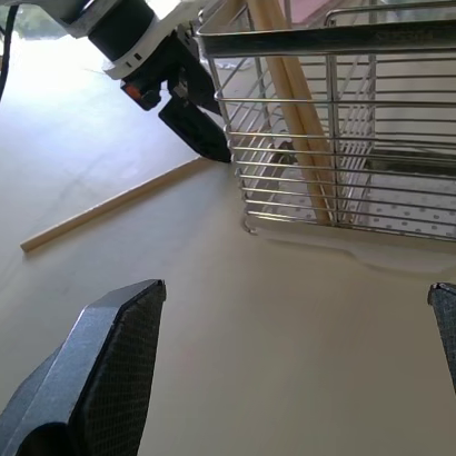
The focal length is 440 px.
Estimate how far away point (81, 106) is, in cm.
53.4
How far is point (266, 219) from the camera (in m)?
0.321
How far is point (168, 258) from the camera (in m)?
0.320
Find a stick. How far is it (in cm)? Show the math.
Position in the image: (195, 166)
Endpoints: (21, 248), (206, 160)
Size in pixels = sqrt((206 - 21)^2 + (248 - 160)^2) = 205 px
Real size: about 17.4 cm
Distance from the camera = focal length * real size / size in pixels = 440 * 17.4 / 205 = 37.3 cm
